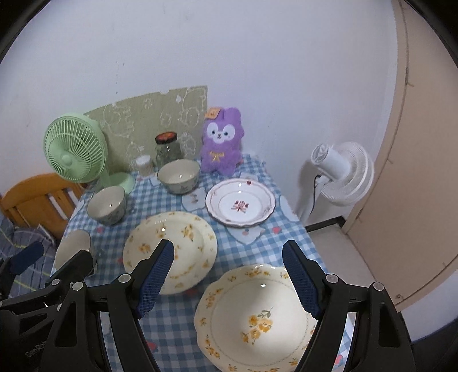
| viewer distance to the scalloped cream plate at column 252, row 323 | 9.4 in |
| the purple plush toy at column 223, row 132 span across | 4.8 in |
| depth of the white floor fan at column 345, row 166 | 22.8 in |
